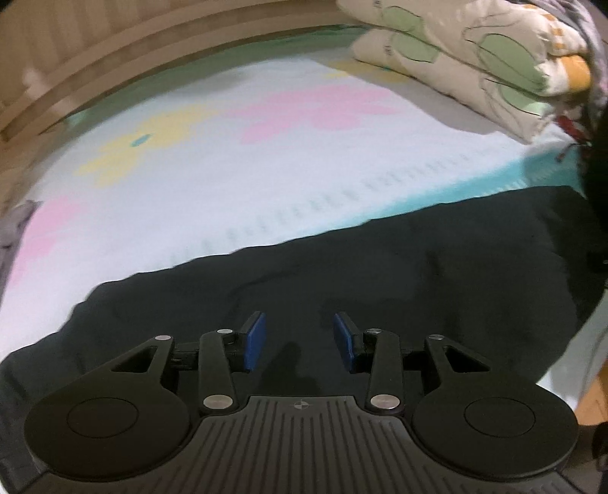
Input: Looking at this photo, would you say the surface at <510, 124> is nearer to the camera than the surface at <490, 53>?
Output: No
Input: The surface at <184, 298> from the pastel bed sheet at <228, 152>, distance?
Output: 24.7 centimeters
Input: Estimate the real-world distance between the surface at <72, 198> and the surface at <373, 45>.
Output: 76.2 centimeters
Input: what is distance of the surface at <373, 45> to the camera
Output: 54.9 centimeters
